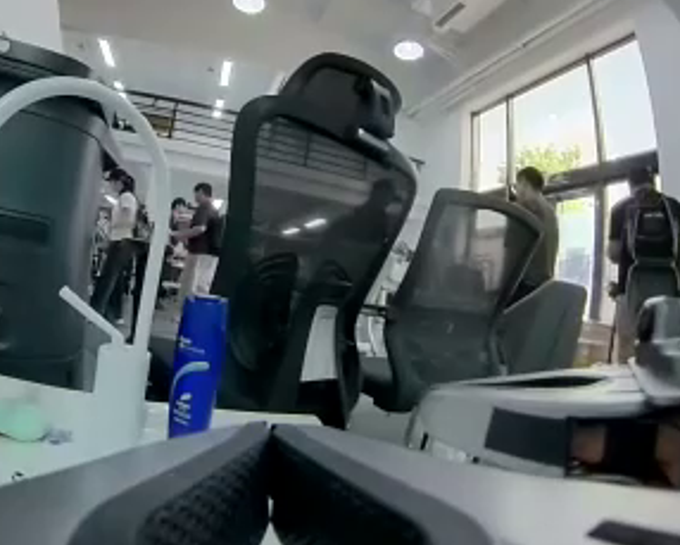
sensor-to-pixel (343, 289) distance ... 0.80 meters.
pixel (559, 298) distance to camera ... 1.26 meters.
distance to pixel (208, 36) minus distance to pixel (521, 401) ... 4.72 meters.
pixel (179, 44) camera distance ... 4.74 meters.
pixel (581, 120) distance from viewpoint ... 4.65 meters.
